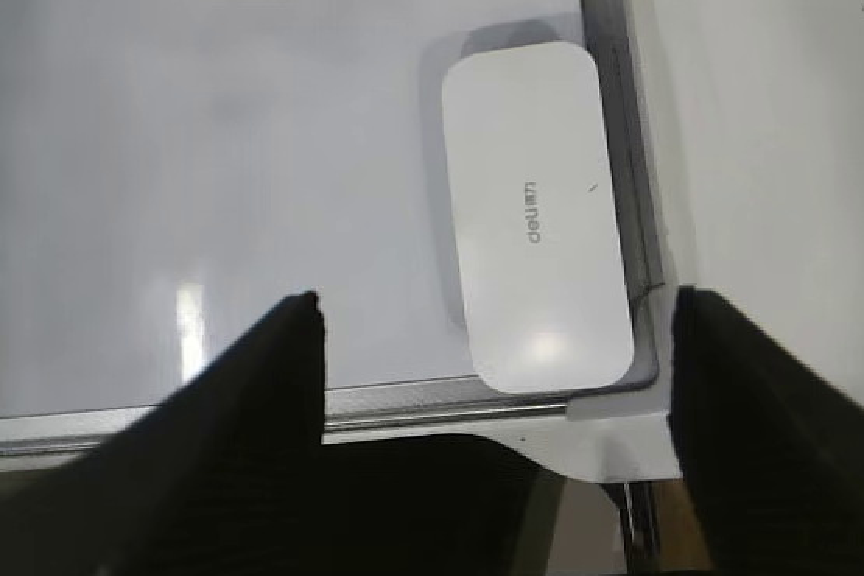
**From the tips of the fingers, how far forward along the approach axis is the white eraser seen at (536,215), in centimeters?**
15.3 centimeters

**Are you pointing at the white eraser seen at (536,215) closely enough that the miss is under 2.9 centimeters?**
nope

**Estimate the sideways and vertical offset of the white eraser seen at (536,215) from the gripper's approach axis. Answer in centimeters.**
right: 1.8 centimeters; down: 5.6 centimeters

